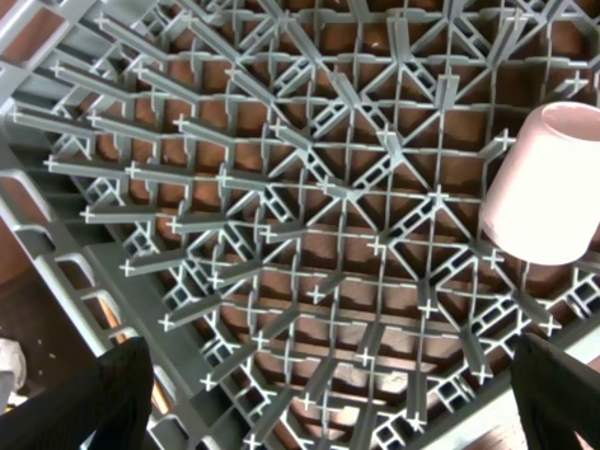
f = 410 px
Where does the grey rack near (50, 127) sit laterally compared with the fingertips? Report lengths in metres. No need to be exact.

0.26 left

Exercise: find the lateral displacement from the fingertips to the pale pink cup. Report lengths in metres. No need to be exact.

0.13 right

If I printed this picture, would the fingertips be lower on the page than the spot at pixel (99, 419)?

no

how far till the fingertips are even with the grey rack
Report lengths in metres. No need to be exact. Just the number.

0.30

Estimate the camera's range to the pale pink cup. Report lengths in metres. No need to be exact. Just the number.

0.25

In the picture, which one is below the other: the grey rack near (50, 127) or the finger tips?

the finger tips

